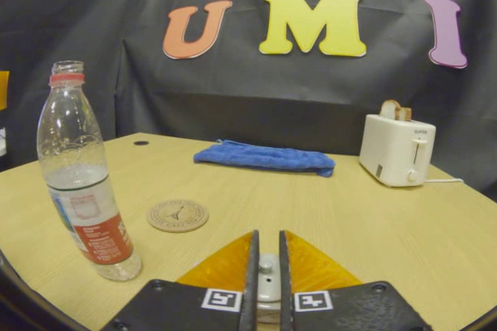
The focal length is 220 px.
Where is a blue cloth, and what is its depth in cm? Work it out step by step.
Location: (231, 153)
Endpoints: (203, 150), (334, 165)
Span in pixels = sqrt((334 - 203)**2 + (165 - 150)**2) = 132 px
Physical span ~ 34.3 cm
Depth = focal length * physical span / span in pixels = 220 * 34.3 / 132 = 57.2 cm
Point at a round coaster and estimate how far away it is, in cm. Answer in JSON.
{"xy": [177, 216], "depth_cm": 28.7}
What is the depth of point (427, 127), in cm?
40.8
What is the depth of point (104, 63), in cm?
90.9
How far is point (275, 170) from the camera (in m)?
0.547
